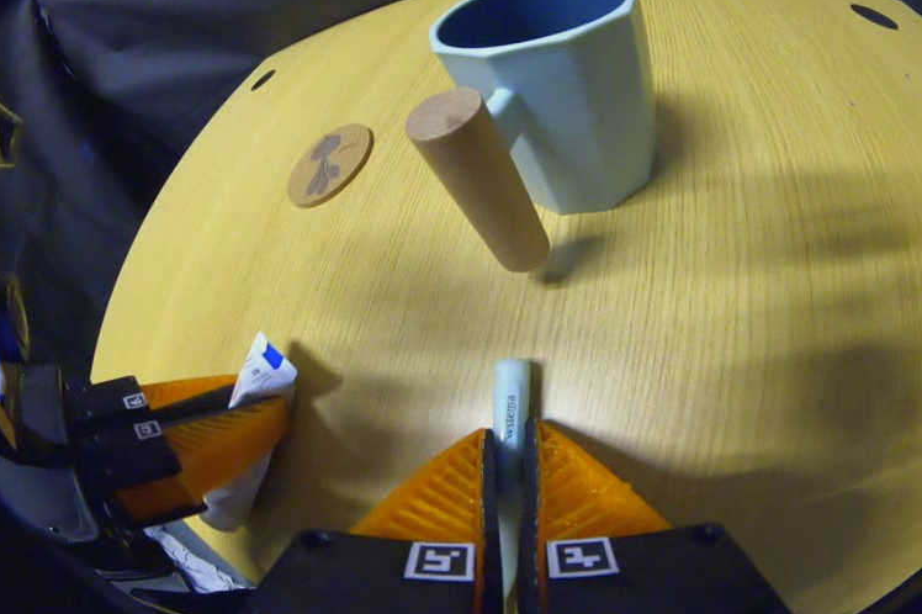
Input: Sweeping your eyes left to right across the picture, which one do you see second, the light blue cup at (557, 83) or the tube at (261, 374)?
Output: the light blue cup
Input: If a spotlight sweeping sideways lit the tube at (261, 374) first and then the wooden handle at (477, 178), which way was it moving, left or right?
Output: right
Input: If the photo were read like a map with north at the top, which of the pale toothbrush at (510, 407) or the light blue cup at (557, 83) would be further north?
Output: the light blue cup
